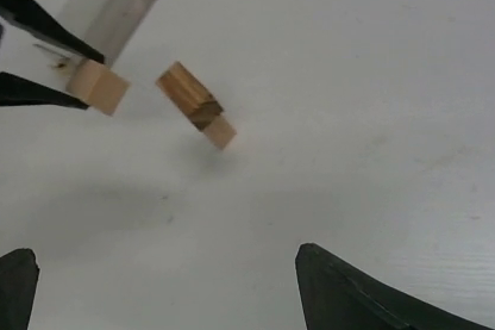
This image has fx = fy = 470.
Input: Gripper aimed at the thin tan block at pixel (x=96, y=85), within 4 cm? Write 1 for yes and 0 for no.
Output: 0
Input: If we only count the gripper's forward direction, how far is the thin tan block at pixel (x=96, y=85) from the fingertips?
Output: 19.9 cm
